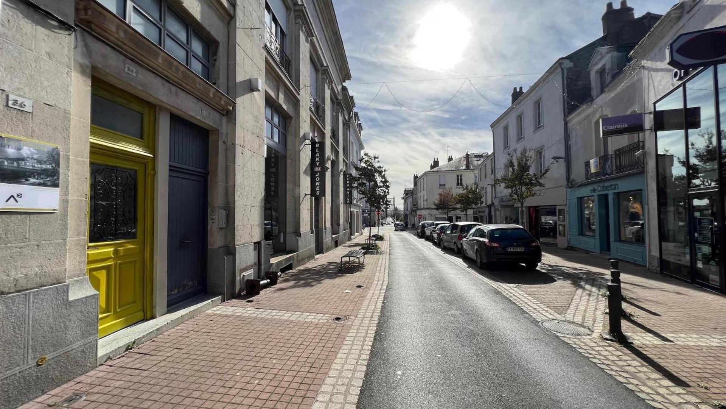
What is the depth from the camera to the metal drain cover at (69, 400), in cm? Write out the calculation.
Edge pixels: (57, 406), (83, 393)
True size across the line of sight: about 26.8 cm
Size in pixels = sqrt((83 - 57)^2 + (406 - 393)^2) = 29 px
Focal length: about 330 px
Depth = focal length * true size / size in pixels = 330 * 26.8 / 29 = 305.0 cm
